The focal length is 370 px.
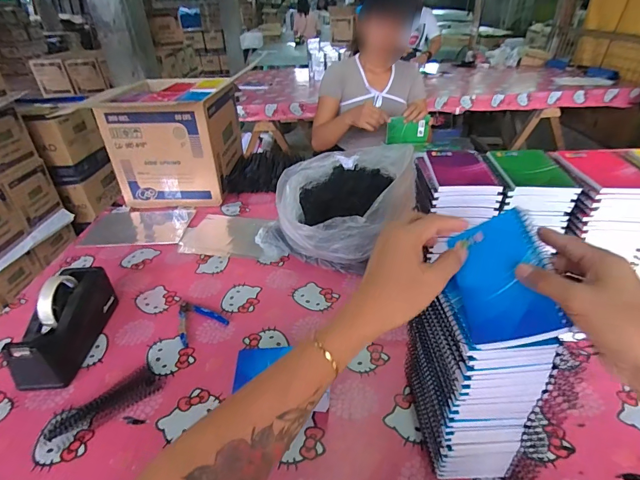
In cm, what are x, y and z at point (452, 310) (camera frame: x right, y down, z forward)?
(13.4, 7.1, 37.4)

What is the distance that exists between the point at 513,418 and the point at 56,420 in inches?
23.78

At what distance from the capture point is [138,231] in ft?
3.66

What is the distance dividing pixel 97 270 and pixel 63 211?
6.619 feet

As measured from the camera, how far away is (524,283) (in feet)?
1.09

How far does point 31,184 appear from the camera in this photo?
6.689ft

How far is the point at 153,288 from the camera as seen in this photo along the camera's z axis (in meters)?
0.78

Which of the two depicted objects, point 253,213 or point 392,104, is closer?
point 253,213

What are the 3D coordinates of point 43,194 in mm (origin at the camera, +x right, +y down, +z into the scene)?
(-1587, -263, 2131)

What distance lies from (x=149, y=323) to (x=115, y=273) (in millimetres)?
210

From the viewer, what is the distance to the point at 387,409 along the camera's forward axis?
1.745ft

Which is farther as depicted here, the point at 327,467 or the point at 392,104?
the point at 392,104

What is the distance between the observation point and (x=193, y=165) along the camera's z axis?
1042mm

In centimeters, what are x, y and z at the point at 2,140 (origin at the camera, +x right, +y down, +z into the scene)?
(-167.9, -52.5, 196.2)

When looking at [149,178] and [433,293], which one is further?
[149,178]

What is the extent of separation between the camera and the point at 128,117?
39.30 inches

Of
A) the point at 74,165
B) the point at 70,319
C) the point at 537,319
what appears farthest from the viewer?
the point at 74,165

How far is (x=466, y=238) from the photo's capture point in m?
0.40

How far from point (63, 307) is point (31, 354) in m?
0.09

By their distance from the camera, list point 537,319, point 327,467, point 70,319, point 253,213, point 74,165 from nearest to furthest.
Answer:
point 537,319 → point 327,467 → point 70,319 → point 253,213 → point 74,165

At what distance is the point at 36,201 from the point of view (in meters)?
2.05

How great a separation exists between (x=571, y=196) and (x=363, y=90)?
1.03 metres

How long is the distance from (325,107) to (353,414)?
1147 millimetres
